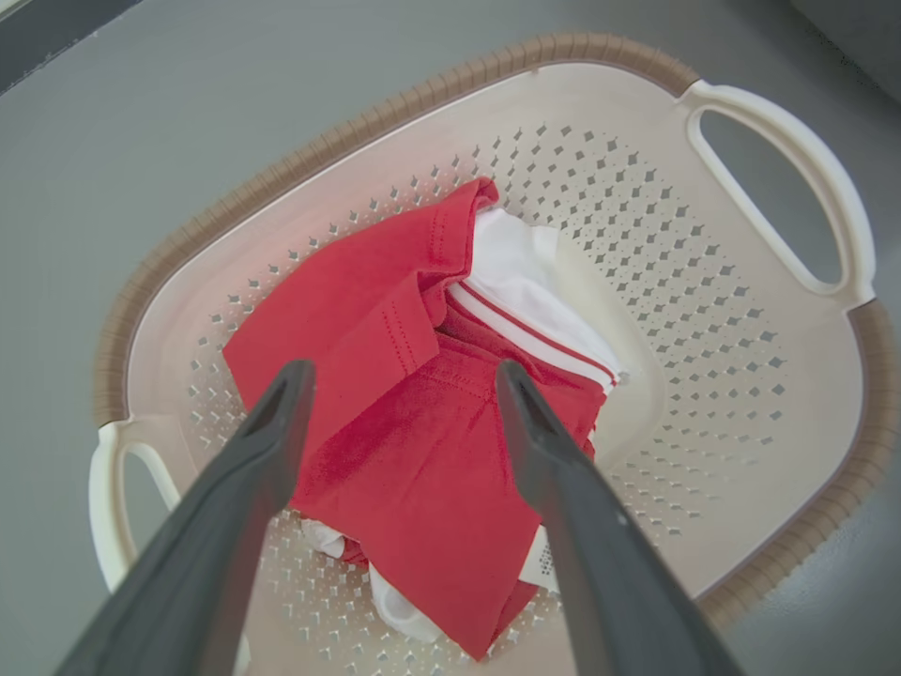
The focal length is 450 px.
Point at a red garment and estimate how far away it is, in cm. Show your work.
Location: (404, 475)
Endpoints: (338, 241), (528, 599)
Apparent size = √((528 - 338)² + (599 - 241)²) = 405 px
True size ≈ 19.3 cm
Distance = focal length × true size / apparent size = 450 × 19.3 / 405 = 21.4 cm
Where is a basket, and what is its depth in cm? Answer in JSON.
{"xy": [751, 416], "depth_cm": 21.9}
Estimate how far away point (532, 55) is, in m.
0.193
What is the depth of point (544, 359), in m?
0.253
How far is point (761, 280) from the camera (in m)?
0.205
